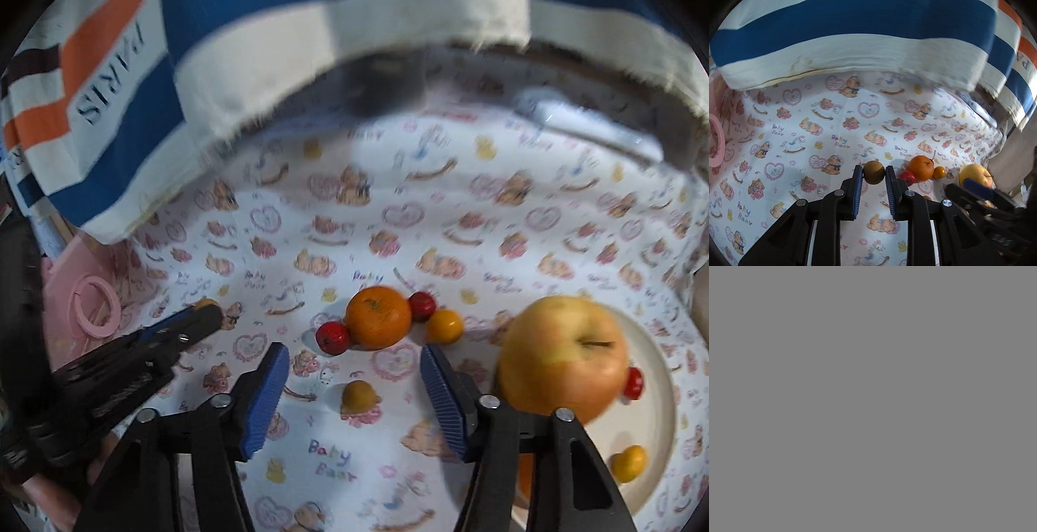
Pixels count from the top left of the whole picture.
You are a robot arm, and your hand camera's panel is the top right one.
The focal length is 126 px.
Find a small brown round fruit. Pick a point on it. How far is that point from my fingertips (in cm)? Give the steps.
Where the fingertips would meet: at (871, 169), depth ≈ 13.1 cm
Small brown round fruit: at (874, 172), depth ≈ 11.7 cm
Ahead = object depth − fingertip depth = 11.7 − 13.1 = -1.4 cm
Right of the fingertips ≈ 0.2 cm
Down from the fingertips ≈ 0.0 cm
Total distance = √(ahead² + right² + down²) = √((-1.4)² + 0.2² + 0.0²) = 1.4 cm
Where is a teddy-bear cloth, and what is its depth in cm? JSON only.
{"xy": [832, 127], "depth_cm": 23.1}
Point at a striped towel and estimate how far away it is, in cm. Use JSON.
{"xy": [852, 37], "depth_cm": 9.7}
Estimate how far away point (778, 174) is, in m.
0.144
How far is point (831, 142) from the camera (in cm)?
22.3
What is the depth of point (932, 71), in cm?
9.7
